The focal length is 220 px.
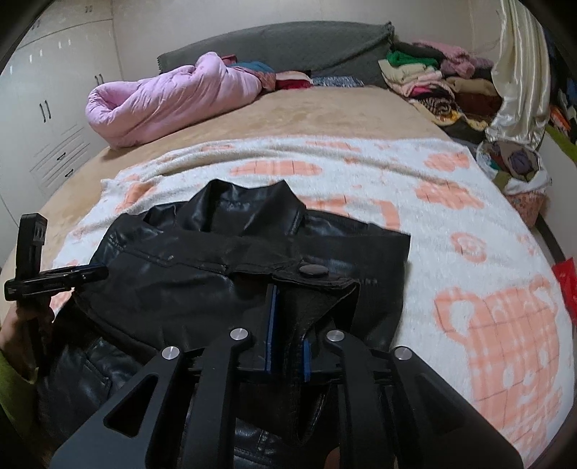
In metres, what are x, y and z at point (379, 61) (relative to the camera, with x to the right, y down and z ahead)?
(0.730, -1.385, 1.227)

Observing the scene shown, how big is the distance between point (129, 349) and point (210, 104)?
3.272 ft

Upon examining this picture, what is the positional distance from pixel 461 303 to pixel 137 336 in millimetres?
341

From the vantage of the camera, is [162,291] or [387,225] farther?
[387,225]

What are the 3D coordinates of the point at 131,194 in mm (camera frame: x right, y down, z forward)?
(-347, -94, 399)

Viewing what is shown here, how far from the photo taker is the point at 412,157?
42.6 cm

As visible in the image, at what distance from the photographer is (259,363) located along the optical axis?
0.204ft

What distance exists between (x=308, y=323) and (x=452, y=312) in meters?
0.197

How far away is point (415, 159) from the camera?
42.2cm

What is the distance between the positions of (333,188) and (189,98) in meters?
0.825

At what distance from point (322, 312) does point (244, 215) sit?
0.772ft

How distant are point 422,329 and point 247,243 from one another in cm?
20.2

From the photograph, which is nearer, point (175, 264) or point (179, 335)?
point (179, 335)

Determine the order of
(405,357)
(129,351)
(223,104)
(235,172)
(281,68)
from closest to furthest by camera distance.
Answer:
(405,357)
(129,351)
(235,172)
(223,104)
(281,68)

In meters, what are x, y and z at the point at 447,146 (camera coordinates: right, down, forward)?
(0.417, -0.235, 0.429)

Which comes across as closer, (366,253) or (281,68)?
(366,253)

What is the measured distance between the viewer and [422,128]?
59.1 cm

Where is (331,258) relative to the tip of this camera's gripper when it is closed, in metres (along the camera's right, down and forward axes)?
(0.040, -0.017, 0.075)

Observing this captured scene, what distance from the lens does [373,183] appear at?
355 millimetres

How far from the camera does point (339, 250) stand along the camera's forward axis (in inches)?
8.27

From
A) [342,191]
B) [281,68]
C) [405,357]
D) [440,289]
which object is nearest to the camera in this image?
[405,357]

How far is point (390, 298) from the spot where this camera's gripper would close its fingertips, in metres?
0.103

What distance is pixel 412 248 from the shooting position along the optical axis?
249 mm

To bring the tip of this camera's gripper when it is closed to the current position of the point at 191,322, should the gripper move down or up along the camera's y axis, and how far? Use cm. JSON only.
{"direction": "down", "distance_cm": 4.1}

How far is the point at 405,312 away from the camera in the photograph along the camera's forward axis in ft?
0.632

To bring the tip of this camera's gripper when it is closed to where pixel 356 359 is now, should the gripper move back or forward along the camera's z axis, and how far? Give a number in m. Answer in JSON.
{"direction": "back", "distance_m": 0.068}

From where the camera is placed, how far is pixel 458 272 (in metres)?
0.210
